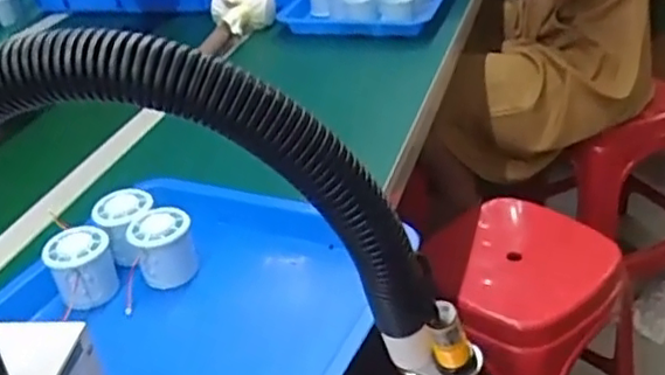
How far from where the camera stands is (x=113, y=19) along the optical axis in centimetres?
149.0

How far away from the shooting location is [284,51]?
4.109 ft

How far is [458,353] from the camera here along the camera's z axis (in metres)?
0.367

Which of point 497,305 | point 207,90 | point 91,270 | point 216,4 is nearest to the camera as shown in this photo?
point 207,90

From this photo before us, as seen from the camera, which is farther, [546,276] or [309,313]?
[546,276]

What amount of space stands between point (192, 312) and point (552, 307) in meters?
0.548

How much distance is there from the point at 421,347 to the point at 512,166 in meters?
1.097

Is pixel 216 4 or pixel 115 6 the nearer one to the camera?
pixel 216 4

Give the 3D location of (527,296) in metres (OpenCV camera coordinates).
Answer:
(0.279, 0.155, 1.017)

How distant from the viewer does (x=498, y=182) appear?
57.90 inches

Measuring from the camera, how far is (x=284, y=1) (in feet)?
4.206

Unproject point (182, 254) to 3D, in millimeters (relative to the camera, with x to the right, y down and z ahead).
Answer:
(-137, 61, 665)

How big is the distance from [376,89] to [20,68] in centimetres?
111.9

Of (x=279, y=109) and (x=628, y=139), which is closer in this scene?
(x=279, y=109)

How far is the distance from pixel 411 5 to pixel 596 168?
21.82 inches

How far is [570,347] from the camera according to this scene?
996mm

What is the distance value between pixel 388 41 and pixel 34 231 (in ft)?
2.262

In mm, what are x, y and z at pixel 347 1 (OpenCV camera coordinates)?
(25, -299, 1155)

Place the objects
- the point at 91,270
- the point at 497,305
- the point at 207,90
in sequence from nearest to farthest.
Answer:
the point at 207,90 → the point at 91,270 → the point at 497,305

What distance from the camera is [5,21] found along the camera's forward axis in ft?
4.685

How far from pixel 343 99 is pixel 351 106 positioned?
0.032 meters

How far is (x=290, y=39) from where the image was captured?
121.3 cm

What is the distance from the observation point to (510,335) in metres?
0.974
